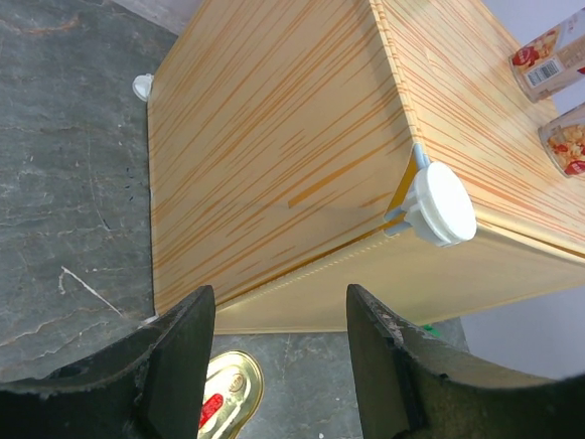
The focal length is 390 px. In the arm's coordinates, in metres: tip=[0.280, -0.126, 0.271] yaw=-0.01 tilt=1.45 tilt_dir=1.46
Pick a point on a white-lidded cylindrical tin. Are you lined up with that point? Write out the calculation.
White-lidded cylindrical tin: at (559, 57)
Spot straight below the gripper: (77, 389)
Offset right in the image ≈ 0.302 m
Offset up in the image ≈ 0.315 m
Image right, in the arm's axes = (cos(yaw), sin(yaw)) = (cos(-0.01), sin(-0.01)) = (1.000, -0.010)
Image up, in the arm's axes = (-sin(yaw), cos(yaw)) = (0.010, 1.000)
Move = offset right × image right + offset up × image up = 0.302 × (1.000, -0.010) + 0.315 × (0.010, 1.000) = (0.305, 0.312) m
New position = tip + move = (0.280, -0.126) + (0.305, 0.312) = (0.585, 0.186) m
Distance to move = √(0.305² + 0.312²) = 0.436 m
Lined up (within 0.02 m)? 0.436 ≥ 0.02, so no
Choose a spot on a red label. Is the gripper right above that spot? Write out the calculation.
Red label: at (212, 405)
Spot straight below the gripper: (77, 389)
Offset right in the image ≈ 0.106 m
Offset up in the image ≈ -0.007 m
Image right, in the arm's axes = (cos(yaw), sin(yaw)) = (cos(-0.01), sin(-0.01)) = (1.000, -0.010)
Image up, in the arm's axes = (-sin(yaw), cos(yaw)) = (0.010, 1.000)
Move = offset right × image right + offset up × image up = 0.106 × (1.000, -0.010) + (-0.007) × (0.010, 1.000) = (0.106, -0.008) m
New position = tip + move = (0.280, -0.126) + (0.106, -0.008) = (0.386, -0.134) m
Distance to move = √(0.106² + (-0.008)²) = 0.106 m
Lined up (within 0.02 m)? 0.106 ≥ 0.02, so no
